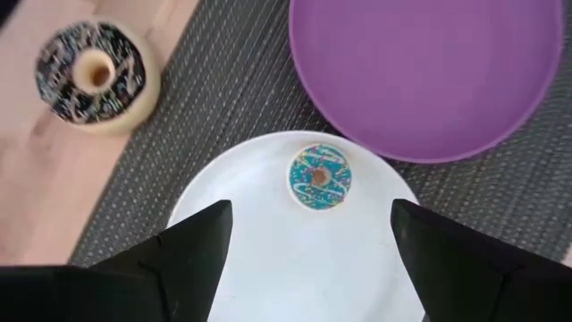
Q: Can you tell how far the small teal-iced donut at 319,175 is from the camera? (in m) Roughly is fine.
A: ~0.21 metres
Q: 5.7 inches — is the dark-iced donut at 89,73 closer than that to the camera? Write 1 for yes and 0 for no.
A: 0
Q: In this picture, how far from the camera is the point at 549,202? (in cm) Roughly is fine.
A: ~23 centimetres
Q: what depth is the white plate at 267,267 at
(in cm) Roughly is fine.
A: ~22 centimetres
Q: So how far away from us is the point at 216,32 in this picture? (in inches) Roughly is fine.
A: ~9 inches
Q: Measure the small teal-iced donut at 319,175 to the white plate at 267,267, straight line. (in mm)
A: ~83 millimetres
